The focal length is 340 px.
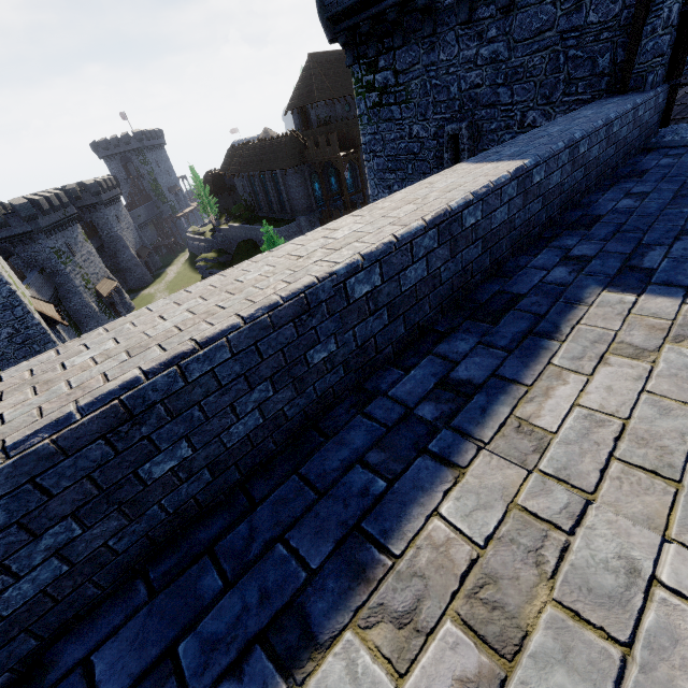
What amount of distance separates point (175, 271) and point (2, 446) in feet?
236

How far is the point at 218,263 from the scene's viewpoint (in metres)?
54.4

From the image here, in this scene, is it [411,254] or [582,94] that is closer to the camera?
[411,254]

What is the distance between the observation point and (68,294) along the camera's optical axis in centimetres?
4122

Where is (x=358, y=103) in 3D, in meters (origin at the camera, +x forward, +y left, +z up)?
(11.99, -0.51, 8.38)

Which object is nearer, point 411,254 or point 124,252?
point 411,254

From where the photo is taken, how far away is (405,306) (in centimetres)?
294

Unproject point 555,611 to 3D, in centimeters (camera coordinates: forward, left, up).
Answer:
(141, -87, -110)

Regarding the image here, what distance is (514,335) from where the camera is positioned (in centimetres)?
296

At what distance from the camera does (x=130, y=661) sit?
1570mm

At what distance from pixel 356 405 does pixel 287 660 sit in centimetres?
151

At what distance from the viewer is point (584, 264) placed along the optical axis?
3740 millimetres

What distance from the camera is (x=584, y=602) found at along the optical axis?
142 cm

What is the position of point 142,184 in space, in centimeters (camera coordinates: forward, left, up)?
(7731, 4530, 3588)

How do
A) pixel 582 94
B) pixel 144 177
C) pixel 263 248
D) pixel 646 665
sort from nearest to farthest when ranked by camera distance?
pixel 646 665
pixel 582 94
pixel 263 248
pixel 144 177

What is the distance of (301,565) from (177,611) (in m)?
0.63

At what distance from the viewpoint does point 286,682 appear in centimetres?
142

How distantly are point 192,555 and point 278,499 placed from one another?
54cm

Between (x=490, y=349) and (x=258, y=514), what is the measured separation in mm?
2146

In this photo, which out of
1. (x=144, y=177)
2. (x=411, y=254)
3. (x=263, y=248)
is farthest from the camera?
(x=144, y=177)

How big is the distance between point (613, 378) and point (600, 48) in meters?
8.82

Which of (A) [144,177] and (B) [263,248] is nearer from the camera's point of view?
(B) [263,248]

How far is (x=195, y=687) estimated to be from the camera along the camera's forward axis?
1.45 m
